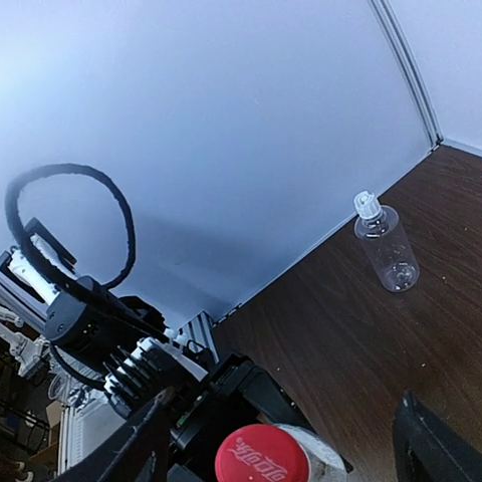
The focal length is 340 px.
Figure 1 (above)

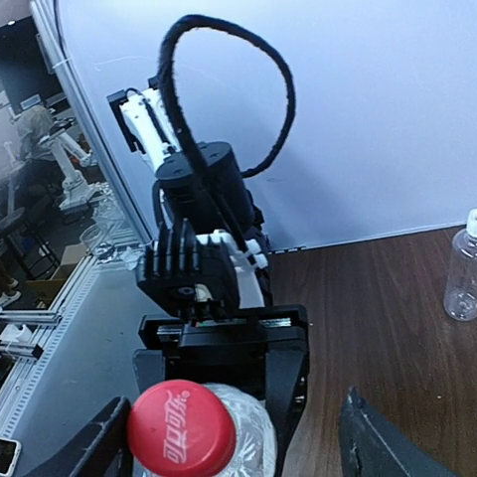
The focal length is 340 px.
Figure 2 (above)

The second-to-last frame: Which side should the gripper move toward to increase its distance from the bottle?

left

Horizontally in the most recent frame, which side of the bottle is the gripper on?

left

